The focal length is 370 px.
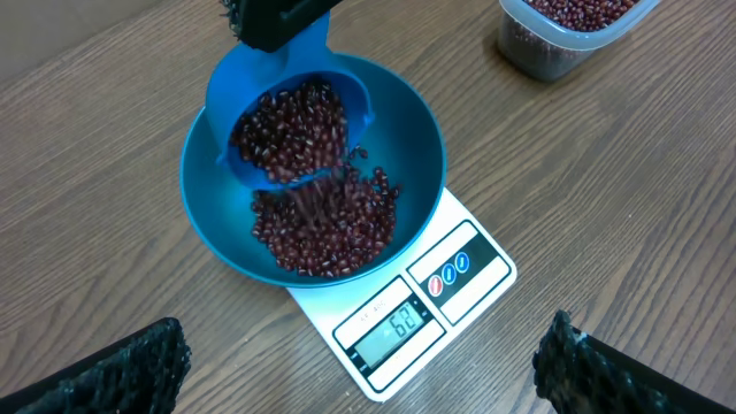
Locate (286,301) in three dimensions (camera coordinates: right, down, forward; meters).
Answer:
(-0.066, 0.075, 0.300)

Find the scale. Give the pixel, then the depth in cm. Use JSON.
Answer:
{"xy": [461, 270], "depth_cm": 29.3}

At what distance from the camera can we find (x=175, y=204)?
0.331 metres

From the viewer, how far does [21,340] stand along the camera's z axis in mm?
287

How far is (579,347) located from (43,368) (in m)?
0.365

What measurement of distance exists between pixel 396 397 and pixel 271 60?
0.241 meters

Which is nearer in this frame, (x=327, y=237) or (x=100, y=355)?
(x=100, y=355)

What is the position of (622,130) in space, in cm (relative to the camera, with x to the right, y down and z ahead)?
(25.0, -7.6, 36.5)

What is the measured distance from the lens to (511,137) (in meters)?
0.360

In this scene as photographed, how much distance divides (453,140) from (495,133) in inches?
1.65

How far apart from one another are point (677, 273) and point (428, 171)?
241mm

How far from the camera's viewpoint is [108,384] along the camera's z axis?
0.069 m

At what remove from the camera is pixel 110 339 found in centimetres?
28.8

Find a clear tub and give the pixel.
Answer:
[565,33]

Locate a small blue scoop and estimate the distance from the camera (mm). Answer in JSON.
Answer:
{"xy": [301, 52], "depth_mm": 153}

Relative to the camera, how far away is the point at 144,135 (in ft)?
1.176

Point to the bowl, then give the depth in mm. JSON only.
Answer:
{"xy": [401, 137], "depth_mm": 284}

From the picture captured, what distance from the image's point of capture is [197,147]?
9.61 inches

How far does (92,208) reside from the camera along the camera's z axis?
329mm

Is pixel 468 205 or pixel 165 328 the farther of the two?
pixel 468 205

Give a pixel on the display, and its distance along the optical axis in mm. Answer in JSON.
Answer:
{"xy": [396, 328], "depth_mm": 276}

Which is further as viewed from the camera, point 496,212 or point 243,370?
point 496,212
